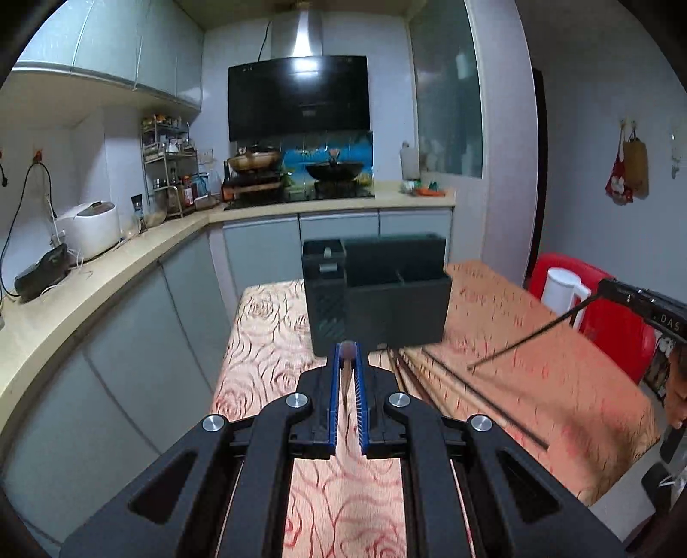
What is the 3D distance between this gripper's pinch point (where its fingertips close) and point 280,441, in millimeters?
75

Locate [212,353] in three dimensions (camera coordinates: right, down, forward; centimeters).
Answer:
(-58.4, 30.6, 105.7)

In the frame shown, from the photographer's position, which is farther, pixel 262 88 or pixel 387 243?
pixel 262 88

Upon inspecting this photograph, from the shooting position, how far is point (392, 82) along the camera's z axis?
1339mm

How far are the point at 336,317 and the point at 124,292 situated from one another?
579mm

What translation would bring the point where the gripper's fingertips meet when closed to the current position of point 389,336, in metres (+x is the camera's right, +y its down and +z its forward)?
(0.069, 0.042, 0.256)

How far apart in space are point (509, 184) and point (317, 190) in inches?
38.18

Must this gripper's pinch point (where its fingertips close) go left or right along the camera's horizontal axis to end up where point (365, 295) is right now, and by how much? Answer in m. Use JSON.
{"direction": "right", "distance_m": 0.030}

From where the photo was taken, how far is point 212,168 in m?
1.45

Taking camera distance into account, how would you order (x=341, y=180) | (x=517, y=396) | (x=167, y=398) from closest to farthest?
(x=517, y=396), (x=167, y=398), (x=341, y=180)

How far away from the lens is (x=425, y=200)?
1.17 metres

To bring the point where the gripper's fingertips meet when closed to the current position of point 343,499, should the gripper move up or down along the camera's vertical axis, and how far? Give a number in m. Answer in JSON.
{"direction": "down", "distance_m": 0.172}

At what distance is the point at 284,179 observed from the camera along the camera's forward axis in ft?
5.13

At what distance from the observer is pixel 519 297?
20.29 inches

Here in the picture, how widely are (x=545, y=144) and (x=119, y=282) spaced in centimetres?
281.0

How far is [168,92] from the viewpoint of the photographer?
0.85 metres

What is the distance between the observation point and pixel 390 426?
0.220ft

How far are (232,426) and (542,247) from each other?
2.66m

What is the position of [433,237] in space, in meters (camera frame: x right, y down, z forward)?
(0.136, -0.071, 0.377)

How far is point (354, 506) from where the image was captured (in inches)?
7.31

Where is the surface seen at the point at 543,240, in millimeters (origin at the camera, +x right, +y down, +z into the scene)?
(1843, -409, 1899)

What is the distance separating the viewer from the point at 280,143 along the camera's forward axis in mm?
1460

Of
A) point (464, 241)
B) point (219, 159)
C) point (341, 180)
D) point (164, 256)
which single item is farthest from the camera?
point (219, 159)

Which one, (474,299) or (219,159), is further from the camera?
(219,159)

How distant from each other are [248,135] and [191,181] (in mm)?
437

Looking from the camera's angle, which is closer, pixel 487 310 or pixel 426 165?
pixel 487 310
